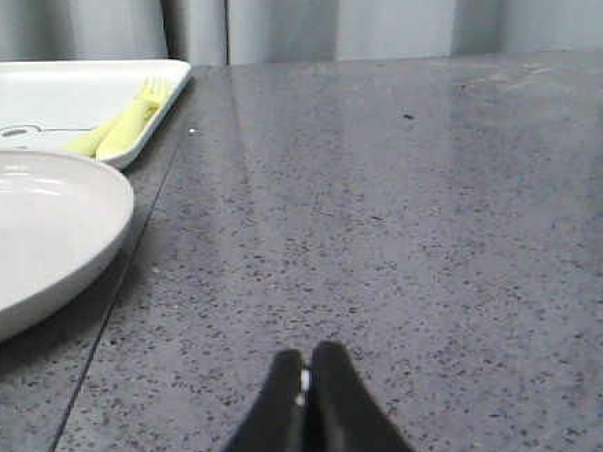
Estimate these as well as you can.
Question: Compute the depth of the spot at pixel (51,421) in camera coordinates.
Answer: ~9.2 in.

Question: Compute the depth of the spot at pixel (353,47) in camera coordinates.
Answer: ~27.9 in.

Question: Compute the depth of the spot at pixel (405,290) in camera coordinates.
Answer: ~11.7 in.

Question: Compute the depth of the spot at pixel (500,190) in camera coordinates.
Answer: ~15.2 in.

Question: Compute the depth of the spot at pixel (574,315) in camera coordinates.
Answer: ~10.9 in.

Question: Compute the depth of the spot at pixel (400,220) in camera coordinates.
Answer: ~14.1 in.

